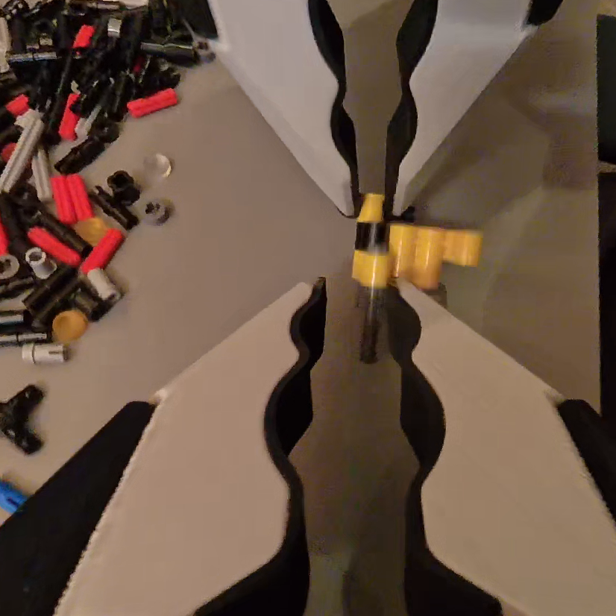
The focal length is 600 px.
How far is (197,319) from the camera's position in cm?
17.7

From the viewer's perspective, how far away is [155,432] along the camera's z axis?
0.091 metres

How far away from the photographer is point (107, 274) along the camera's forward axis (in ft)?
0.594

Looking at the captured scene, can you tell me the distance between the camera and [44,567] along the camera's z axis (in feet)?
0.232

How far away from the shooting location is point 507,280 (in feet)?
0.618

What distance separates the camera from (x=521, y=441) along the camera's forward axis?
0.276ft

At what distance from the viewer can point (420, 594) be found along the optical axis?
71 mm
